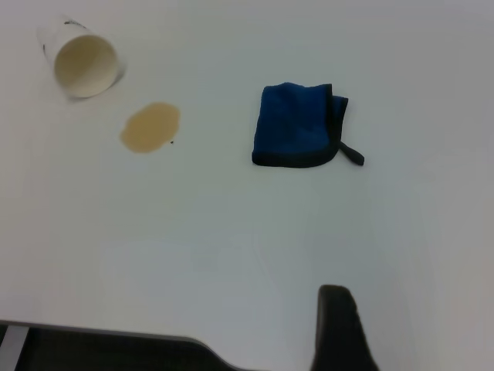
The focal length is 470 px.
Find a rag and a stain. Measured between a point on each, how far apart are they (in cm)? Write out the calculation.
Rag: at (297, 124), depth ≈ 59.1 cm
Stain: at (150, 127), depth ≈ 62.3 cm
Offset across the image ≈ 19.1 cm
Depth offset = 62.3 − 59.1 = 3.2 cm
Straight-line distance = √(offset across the image² + depth offset²) = √(19.1² + 3.2²) = 19.4 cm
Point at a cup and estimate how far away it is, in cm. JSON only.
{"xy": [81, 58], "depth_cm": 63.7}
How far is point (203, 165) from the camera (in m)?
0.58
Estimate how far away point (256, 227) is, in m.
0.53
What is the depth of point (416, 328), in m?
0.46
